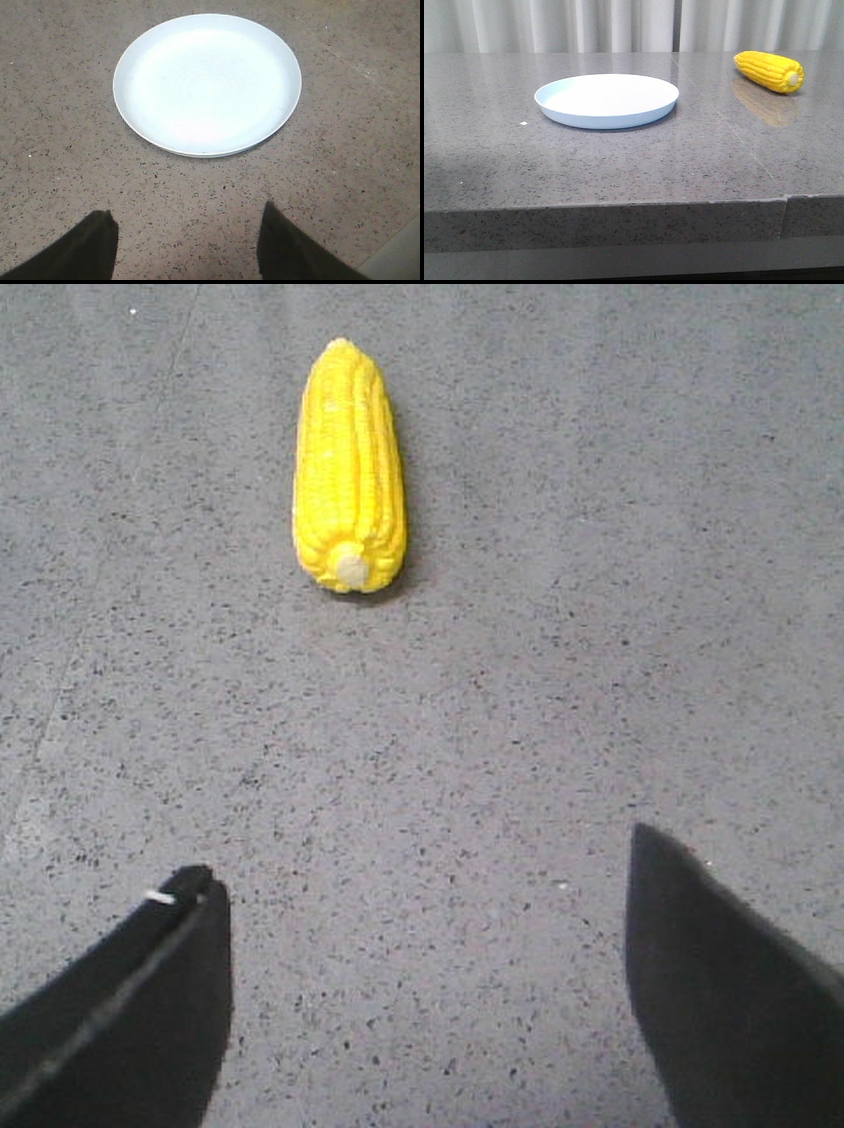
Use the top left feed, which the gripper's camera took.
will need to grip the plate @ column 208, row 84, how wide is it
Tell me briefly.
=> 18.2 centimetres
